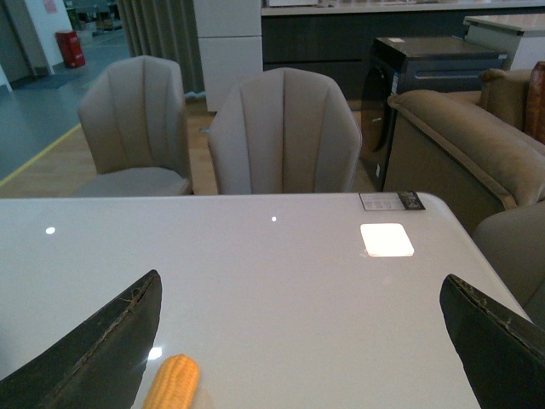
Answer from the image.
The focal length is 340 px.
Question: If I'm looking through this camera, how far away is the spot at pixel (71, 354)?
Answer: About 6.7 centimetres.

Question: Estimate the distance between the camera and the spot at pixel (285, 110).
Answer: About 102.1 centimetres.

Question: Which is at a greater distance from the camera, the spot at pixel (134, 270) or the spot at pixel (411, 202)?
Answer: The spot at pixel (411, 202).

Question: The spot at pixel (237, 354) is how far from the camera?
Answer: About 46.3 centimetres.

